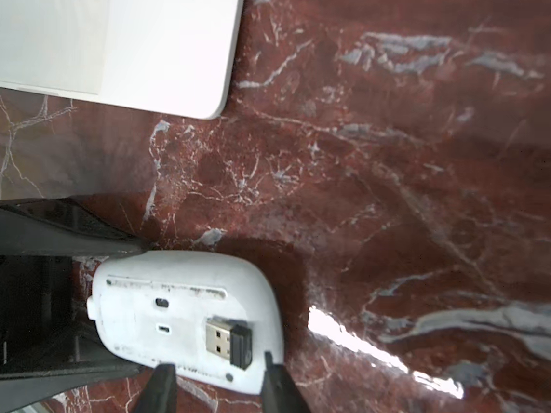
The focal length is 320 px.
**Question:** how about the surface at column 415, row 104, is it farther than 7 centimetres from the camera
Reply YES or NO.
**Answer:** YES.

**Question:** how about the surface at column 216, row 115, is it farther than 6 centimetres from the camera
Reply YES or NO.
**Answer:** YES.

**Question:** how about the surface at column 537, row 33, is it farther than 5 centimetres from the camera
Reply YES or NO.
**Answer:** YES.

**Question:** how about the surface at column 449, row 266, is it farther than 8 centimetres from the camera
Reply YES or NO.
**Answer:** YES.

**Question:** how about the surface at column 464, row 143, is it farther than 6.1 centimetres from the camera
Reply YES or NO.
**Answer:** YES.

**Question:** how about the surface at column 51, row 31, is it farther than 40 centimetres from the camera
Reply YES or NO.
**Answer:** NO.

